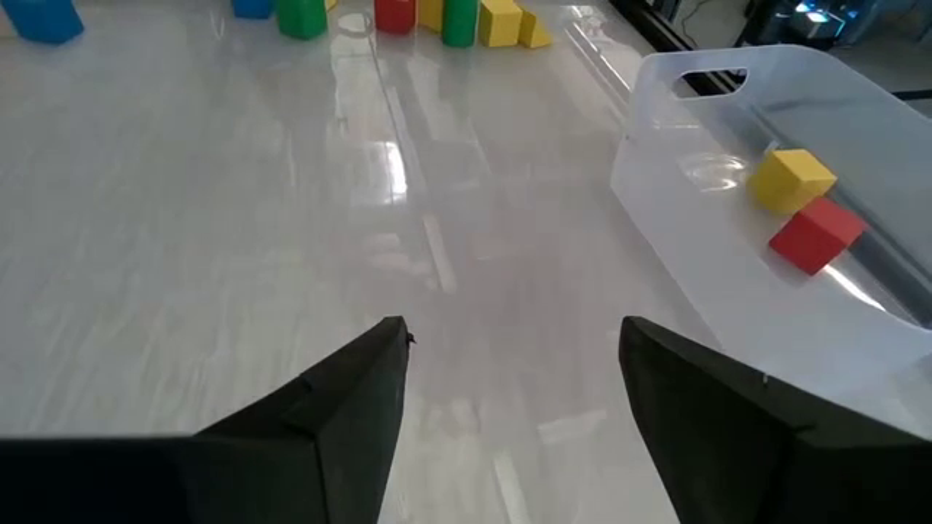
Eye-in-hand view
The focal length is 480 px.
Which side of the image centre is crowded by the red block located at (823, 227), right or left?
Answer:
Right.
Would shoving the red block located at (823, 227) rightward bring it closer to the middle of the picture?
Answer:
No.
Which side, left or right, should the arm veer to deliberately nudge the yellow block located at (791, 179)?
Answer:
Right.
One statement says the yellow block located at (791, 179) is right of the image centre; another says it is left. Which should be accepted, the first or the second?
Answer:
The first.
